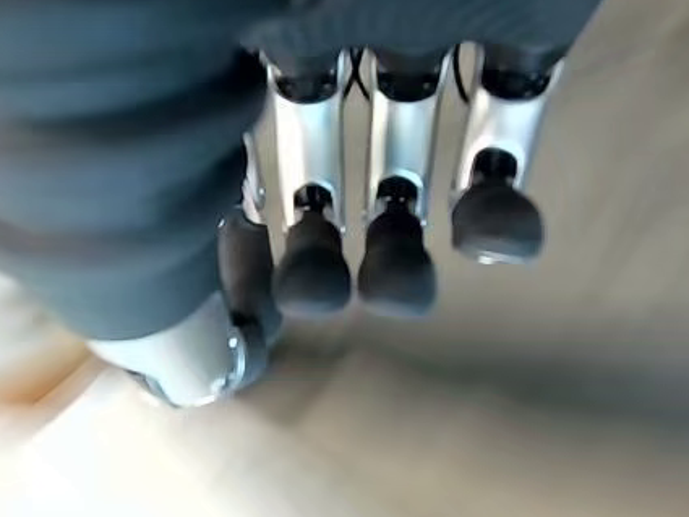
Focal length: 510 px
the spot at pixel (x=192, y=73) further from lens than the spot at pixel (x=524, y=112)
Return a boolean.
False

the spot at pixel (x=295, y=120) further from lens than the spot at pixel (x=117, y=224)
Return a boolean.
True

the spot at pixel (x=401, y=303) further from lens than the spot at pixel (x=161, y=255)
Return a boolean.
True

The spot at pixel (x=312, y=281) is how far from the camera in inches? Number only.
4.9

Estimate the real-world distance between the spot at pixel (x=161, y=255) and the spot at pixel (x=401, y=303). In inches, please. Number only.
2.7

